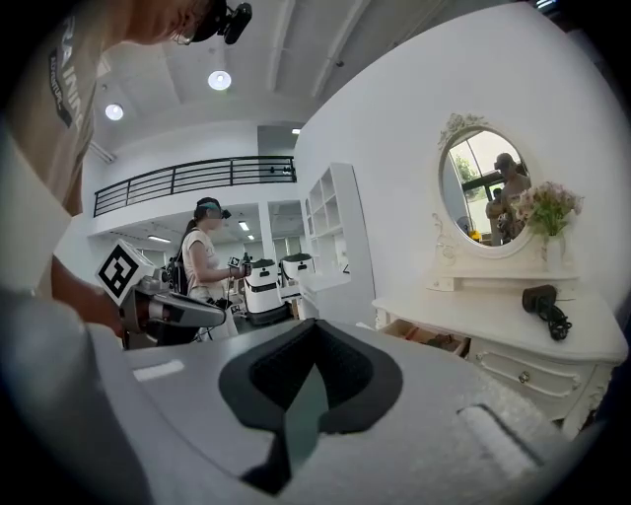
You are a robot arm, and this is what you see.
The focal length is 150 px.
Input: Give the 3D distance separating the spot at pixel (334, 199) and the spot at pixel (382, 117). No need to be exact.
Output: About 0.82 metres.
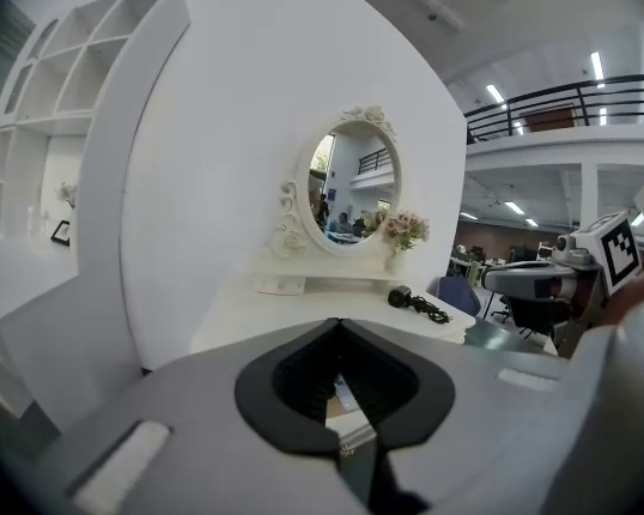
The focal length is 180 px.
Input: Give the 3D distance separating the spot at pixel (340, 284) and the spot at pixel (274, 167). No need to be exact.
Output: About 0.56 metres.
